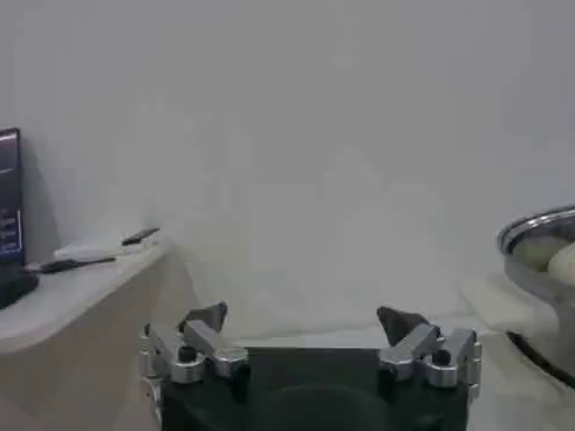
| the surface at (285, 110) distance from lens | 26 in |
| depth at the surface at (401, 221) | 26 in |
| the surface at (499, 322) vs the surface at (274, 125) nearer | the surface at (499, 322) |
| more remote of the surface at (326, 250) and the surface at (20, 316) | the surface at (326, 250) |
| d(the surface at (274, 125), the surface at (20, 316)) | 18 in |
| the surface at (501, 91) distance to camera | 24 in |
